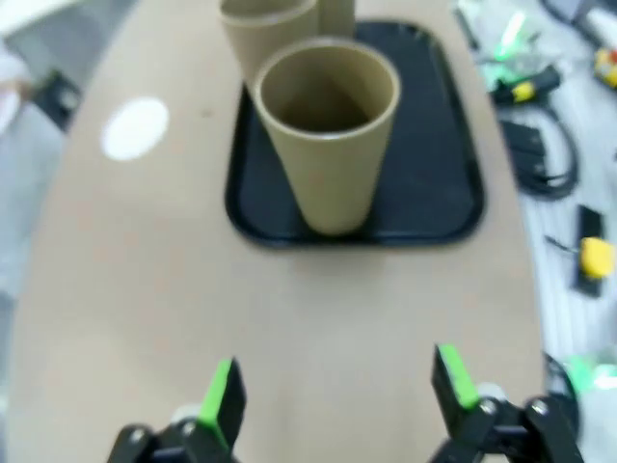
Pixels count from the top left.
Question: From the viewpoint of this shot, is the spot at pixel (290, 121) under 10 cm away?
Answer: no

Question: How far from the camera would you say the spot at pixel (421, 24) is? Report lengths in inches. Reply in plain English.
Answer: The camera sees the spot at pixel (421, 24) at a depth of 17.8 in.

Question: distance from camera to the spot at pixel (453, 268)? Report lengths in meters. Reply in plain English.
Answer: The camera sees the spot at pixel (453, 268) at a depth of 0.312 m.

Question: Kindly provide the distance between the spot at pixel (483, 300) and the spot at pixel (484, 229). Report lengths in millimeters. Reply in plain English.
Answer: The estimated distance from the spot at pixel (484, 229) to the spot at pixel (483, 300) is 73 mm.

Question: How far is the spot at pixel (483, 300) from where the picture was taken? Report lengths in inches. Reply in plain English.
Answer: The range from the camera to the spot at pixel (483, 300) is 11.7 in.

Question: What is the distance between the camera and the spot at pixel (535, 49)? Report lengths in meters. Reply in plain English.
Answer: Seen from the camera, the spot at pixel (535, 49) lies at a depth of 0.575 m.

